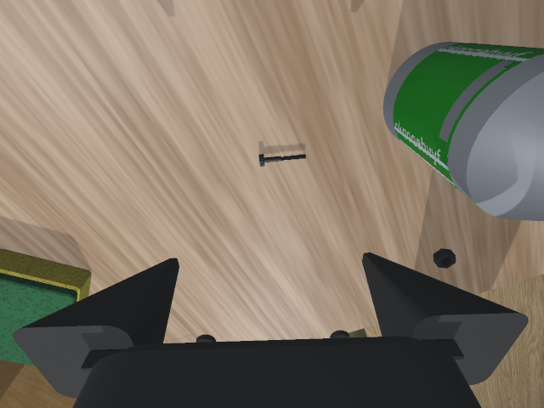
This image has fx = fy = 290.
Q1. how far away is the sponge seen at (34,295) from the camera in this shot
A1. 19.5 centimetres.

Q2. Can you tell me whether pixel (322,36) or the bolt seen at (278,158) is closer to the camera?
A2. Pixel (322,36).

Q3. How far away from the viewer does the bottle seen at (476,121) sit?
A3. 9.1 centimetres.

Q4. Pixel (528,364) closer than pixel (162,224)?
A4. No.

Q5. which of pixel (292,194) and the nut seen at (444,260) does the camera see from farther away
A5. The nut seen at (444,260).

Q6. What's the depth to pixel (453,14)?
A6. 14.0 centimetres.

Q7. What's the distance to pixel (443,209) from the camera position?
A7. 19.8 centimetres.

